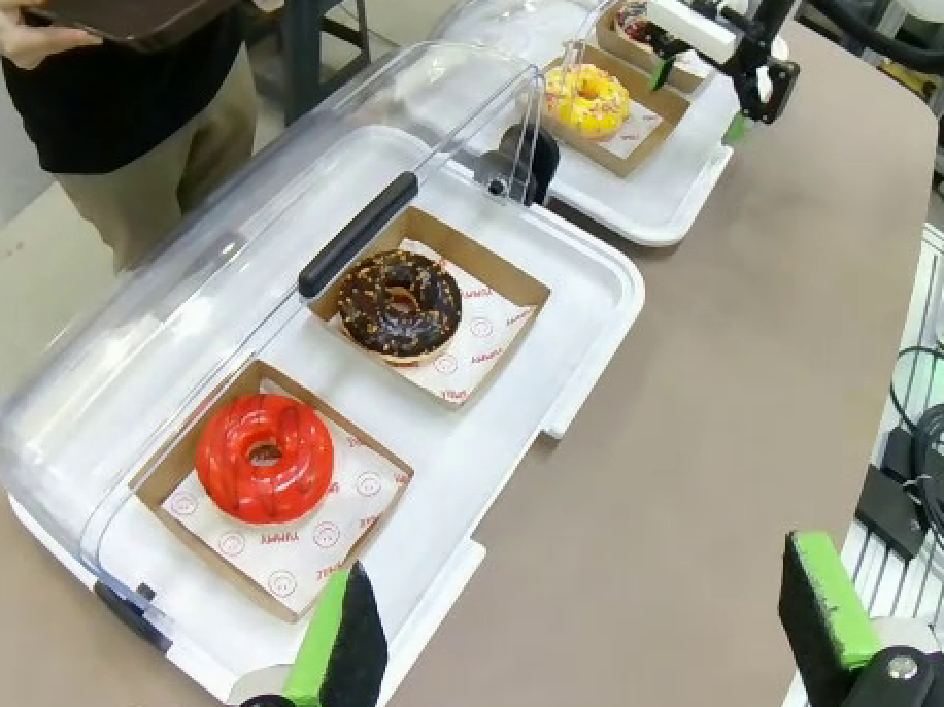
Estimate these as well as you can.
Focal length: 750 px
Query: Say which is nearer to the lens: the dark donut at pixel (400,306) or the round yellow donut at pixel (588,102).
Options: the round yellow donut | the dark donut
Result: the dark donut
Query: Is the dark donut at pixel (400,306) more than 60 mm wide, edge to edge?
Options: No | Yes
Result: Yes
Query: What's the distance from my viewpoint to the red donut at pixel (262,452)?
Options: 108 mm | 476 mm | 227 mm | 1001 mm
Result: 476 mm
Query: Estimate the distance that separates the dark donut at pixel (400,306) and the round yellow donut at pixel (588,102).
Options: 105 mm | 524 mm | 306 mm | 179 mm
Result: 306 mm
